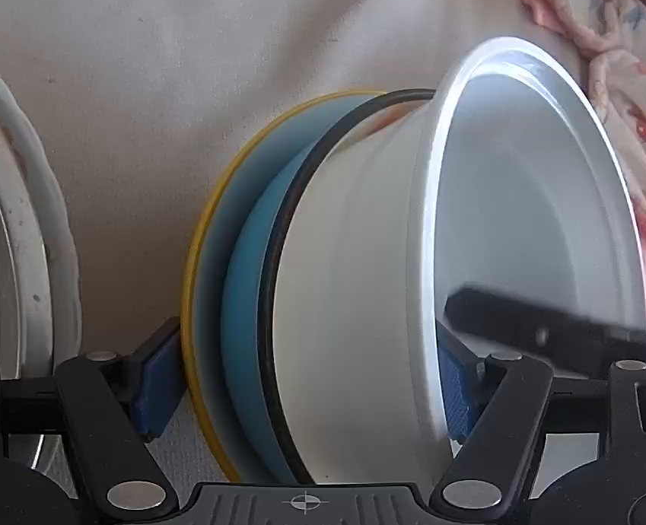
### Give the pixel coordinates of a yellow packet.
I can't answer that: there isn't a yellow packet in the photo.

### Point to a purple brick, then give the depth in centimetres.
This photo doesn't show any purple brick.

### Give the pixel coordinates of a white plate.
(x=32, y=155)

